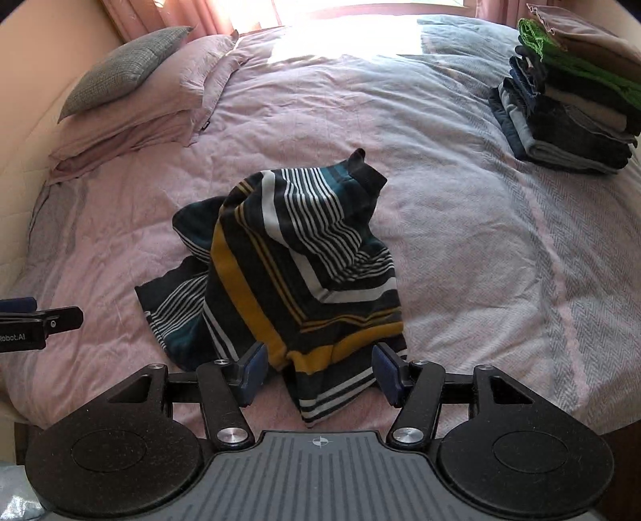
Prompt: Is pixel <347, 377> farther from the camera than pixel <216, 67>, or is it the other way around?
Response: pixel <216, 67>

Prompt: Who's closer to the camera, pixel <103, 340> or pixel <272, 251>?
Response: pixel <272, 251>

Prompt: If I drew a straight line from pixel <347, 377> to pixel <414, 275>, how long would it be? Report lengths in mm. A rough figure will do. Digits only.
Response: 160

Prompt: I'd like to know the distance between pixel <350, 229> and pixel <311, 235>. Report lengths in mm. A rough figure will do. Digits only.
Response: 52

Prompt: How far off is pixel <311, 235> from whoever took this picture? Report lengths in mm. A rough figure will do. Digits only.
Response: 348

